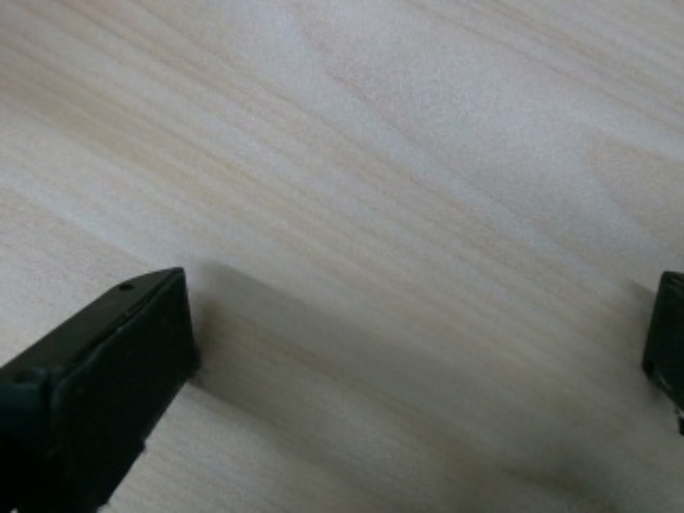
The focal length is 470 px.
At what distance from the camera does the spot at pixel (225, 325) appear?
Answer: Approx. 10.4 centimetres
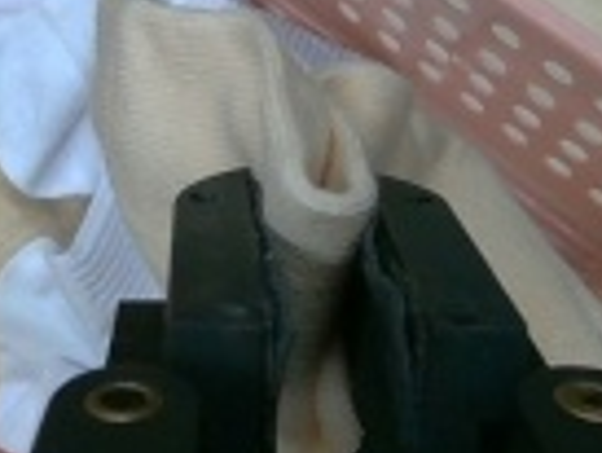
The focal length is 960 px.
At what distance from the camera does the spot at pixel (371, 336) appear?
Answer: Approx. 9.2 centimetres
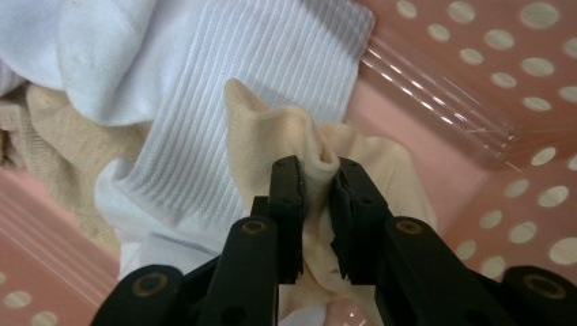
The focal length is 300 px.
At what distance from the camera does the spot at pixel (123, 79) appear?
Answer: Approx. 10.6 centimetres
